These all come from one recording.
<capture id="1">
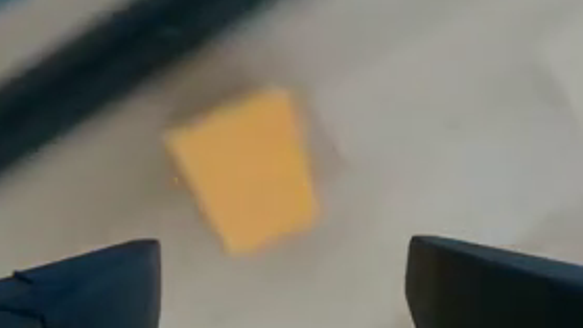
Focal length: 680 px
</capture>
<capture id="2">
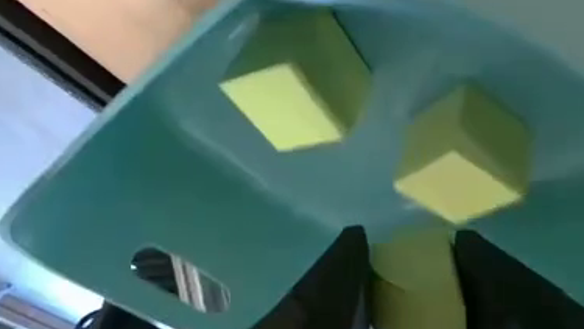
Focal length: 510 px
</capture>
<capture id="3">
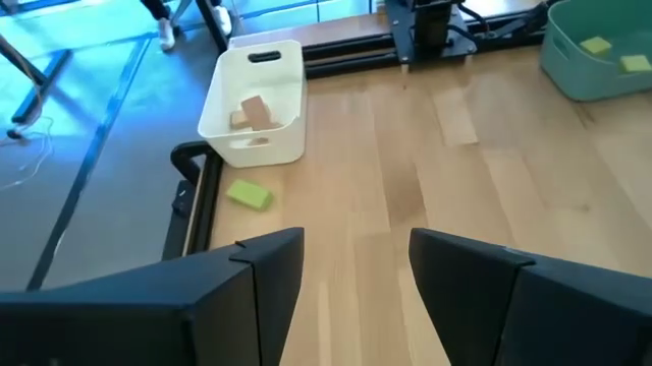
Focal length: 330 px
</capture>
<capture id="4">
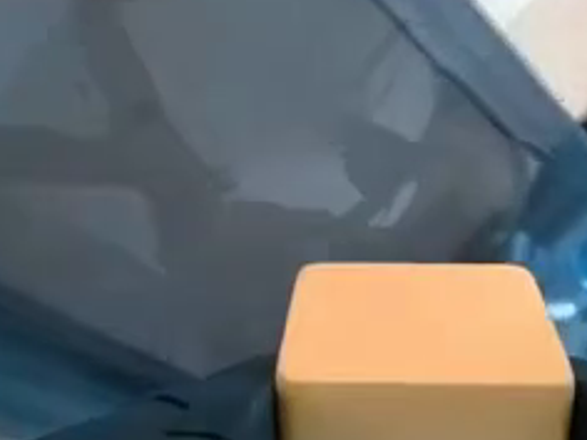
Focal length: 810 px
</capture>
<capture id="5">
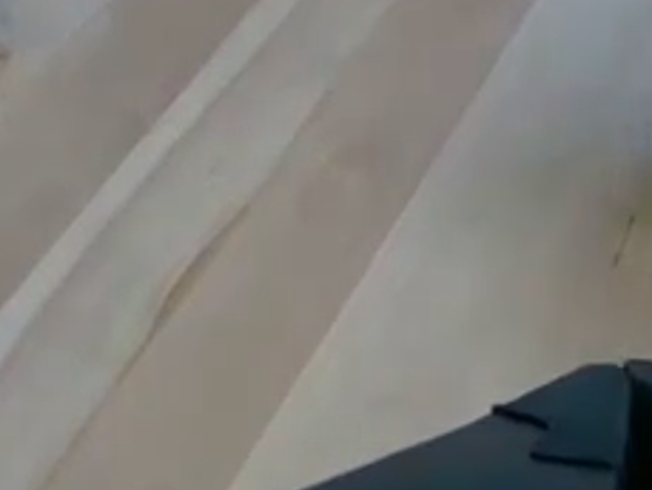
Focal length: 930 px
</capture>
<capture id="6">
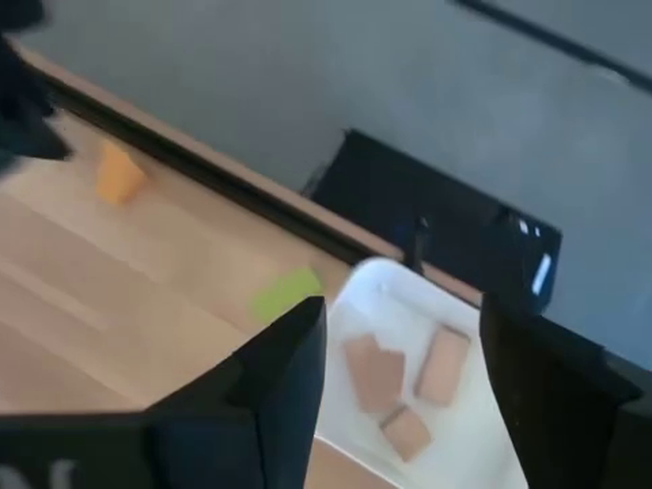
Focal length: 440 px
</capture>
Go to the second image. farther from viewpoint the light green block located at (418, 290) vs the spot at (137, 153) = the spot at (137, 153)
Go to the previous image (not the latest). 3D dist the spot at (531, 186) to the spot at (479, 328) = 6.0cm
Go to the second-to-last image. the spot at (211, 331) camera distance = 31.9cm
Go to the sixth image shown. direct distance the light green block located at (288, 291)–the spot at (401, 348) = 11.5cm
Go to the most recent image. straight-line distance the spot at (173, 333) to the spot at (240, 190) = 14.5cm
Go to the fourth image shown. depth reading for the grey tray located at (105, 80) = 20.9cm
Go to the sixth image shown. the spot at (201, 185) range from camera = 44.6cm
